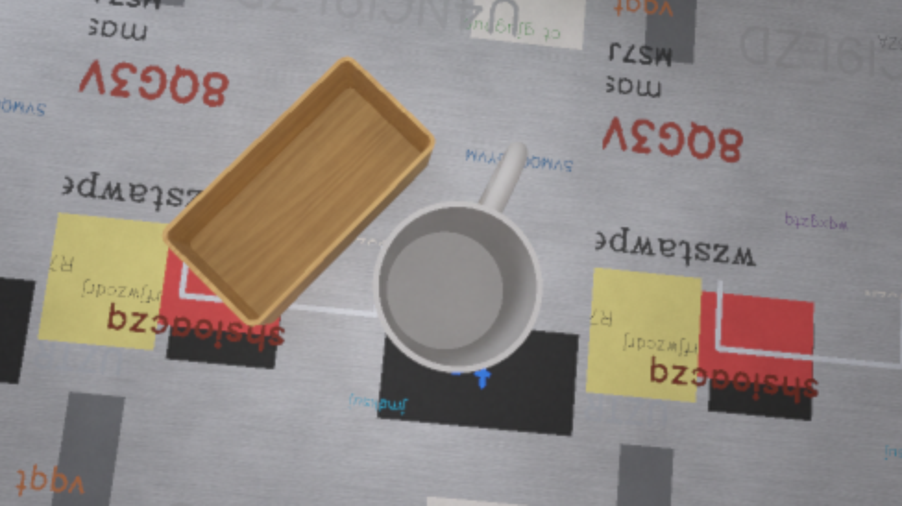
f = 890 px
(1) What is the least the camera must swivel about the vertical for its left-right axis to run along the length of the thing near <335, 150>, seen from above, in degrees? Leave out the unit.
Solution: 46
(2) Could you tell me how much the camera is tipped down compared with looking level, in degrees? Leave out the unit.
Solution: 84
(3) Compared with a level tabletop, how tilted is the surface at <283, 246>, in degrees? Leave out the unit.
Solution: 0
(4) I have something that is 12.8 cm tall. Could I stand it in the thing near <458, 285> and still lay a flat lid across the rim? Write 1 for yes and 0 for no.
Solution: 0
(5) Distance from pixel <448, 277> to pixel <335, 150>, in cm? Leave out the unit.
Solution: 8.9
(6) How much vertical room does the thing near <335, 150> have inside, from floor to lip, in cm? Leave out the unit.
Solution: 5.1
